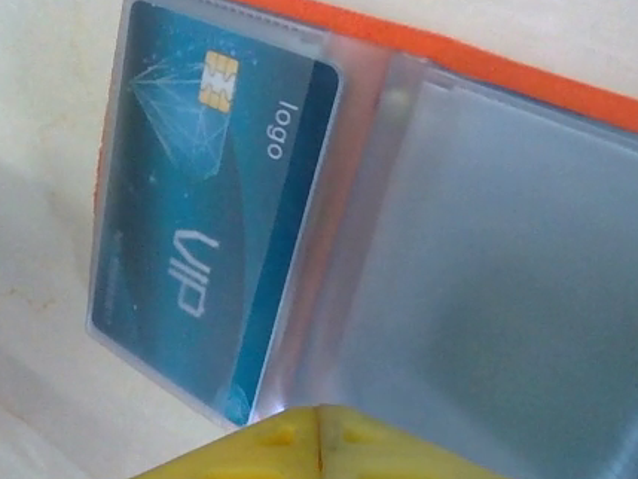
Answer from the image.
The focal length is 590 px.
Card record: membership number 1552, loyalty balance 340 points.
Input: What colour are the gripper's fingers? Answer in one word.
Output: Yellow
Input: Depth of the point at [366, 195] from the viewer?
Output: approx. 11.0 cm
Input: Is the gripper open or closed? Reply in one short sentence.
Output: The gripper is closed.
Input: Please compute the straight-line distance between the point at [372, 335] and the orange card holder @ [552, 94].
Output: approx. 5.6 cm
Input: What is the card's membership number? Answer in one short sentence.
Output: The card's membership number is 1552.
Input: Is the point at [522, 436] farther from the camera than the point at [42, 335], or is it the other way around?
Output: the point at [42, 335]
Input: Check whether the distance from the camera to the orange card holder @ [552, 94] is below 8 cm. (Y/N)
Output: N
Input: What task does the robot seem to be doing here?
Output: Handling a card in a holder
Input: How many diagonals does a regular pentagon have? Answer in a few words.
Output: Five diagonals
